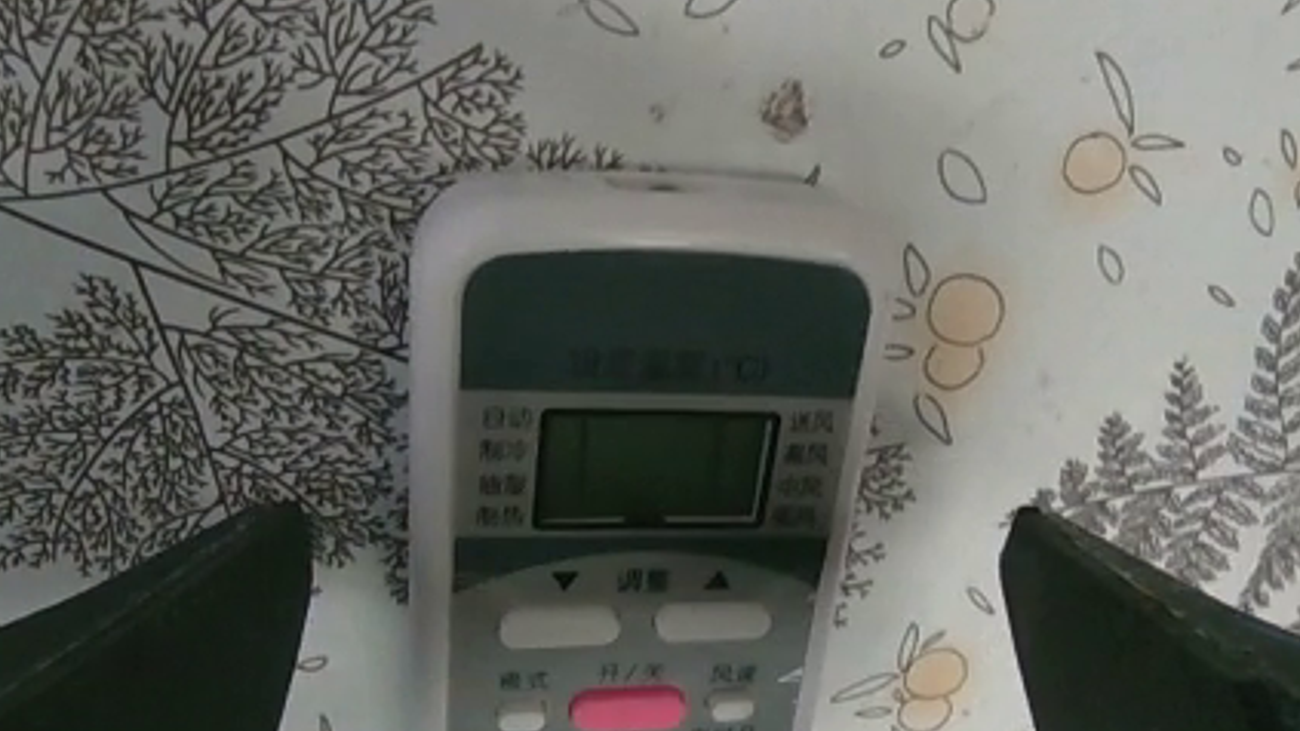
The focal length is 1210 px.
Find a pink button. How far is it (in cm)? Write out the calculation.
Location: (613, 707)
Edges: (570, 709), (683, 709)
Span in the image = 683 - 570 = 113 px
Actual span ≈ 1.5 cm
Depth = focal length · actual span / span in the image = 1210 · 1.5 / 113 = 16.1 cm
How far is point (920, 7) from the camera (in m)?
0.14
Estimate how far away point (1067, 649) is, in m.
0.13
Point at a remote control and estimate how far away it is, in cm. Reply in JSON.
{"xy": [640, 345], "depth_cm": 13.2}
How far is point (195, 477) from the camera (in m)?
0.15
